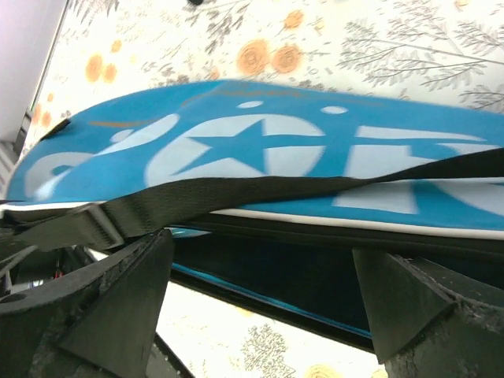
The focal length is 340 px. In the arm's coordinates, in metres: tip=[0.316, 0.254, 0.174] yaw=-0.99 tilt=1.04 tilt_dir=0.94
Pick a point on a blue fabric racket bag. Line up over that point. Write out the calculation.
Blue fabric racket bag: at (379, 218)
Going straight down, the gripper lands at: (262, 234)
Gap right in the image ≈ 0.052 m
Gap up in the image ≈ 0.006 m
Image right, in the arm's axes = (cos(yaw), sin(yaw)) = (cos(-0.99), sin(-0.99)) = (0.549, -0.836)
Image up, in the arm's axes = (-sin(yaw), cos(yaw)) = (0.836, 0.549)
Move = gap right · image right + gap up · image up = 0.052 · (0.549, -0.836) + 0.006 · (0.836, 0.549) = (0.034, -0.040) m
Target = tip + move = (0.316, 0.254) + (0.034, -0.040) = (0.350, 0.214) m
Distance to move = √(0.034² + (-0.040)²) = 0.052 m
Lined up to begin with (within 0.02 m)? 0.052 ≥ 0.02, so no
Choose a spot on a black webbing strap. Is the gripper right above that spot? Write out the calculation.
Black webbing strap: at (97, 226)
Going straight down, the gripper lands at: (262, 234)
Gap right in the image ≈ -0.079 m
Gap up in the image ≈ 0.003 m
Image right, in the arm's axes = (cos(yaw), sin(yaw)) = (cos(-0.99), sin(-0.99)) = (0.549, -0.836)
Image up, in the arm's axes = (-sin(yaw), cos(yaw)) = (0.836, 0.549)
Move = gap right · image right + gap up · image up = -0.079 · (0.549, -0.836) + 0.003 · (0.836, 0.549) = (-0.041, 0.068) m
Target = tip + move = (0.316, 0.254) + (-0.041, 0.068) = (0.275, 0.322) m
Distance to move = √((-0.041)² + 0.068²) = 0.079 m
Lined up (within 0.02 m)? 0.079 ≥ 0.02, so no
